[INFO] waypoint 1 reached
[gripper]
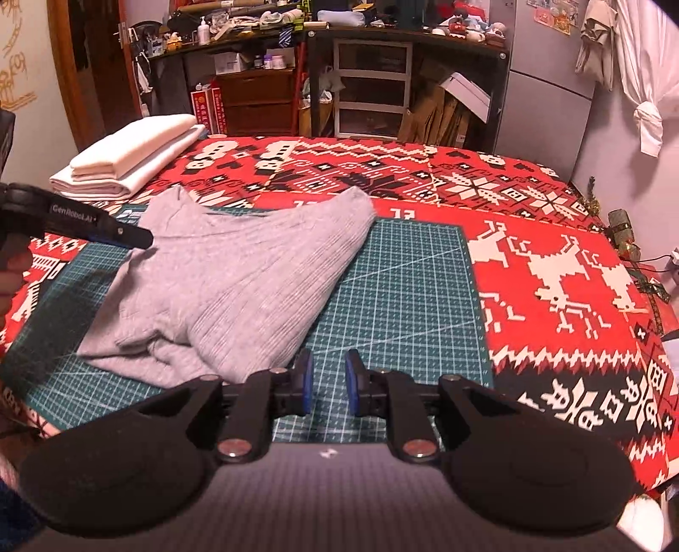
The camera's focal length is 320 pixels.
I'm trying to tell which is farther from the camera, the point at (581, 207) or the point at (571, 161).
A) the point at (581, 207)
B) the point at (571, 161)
B
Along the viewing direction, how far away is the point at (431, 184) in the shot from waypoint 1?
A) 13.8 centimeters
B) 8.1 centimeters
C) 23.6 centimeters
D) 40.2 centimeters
D
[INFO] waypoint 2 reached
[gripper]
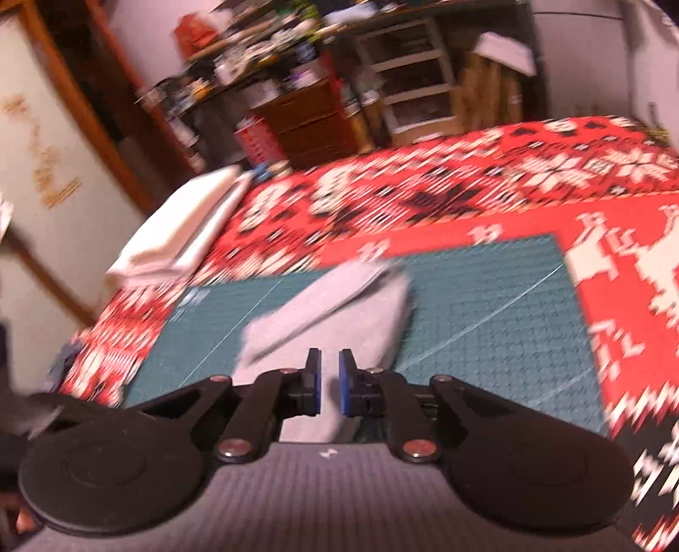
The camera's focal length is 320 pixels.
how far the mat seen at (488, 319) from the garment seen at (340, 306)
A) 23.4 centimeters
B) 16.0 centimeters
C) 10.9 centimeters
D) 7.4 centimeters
C
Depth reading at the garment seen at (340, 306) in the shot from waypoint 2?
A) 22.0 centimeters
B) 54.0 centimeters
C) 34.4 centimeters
A
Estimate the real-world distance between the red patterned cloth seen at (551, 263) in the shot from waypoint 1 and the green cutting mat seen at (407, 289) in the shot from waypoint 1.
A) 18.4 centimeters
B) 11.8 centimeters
A
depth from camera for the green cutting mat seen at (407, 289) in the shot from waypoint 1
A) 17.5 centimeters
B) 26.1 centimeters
B
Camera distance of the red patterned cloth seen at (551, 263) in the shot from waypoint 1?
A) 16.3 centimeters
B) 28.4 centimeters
B
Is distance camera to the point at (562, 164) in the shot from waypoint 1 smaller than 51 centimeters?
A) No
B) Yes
A
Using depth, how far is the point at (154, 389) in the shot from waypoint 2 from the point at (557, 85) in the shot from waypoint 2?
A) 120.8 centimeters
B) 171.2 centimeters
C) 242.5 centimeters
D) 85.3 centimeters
B
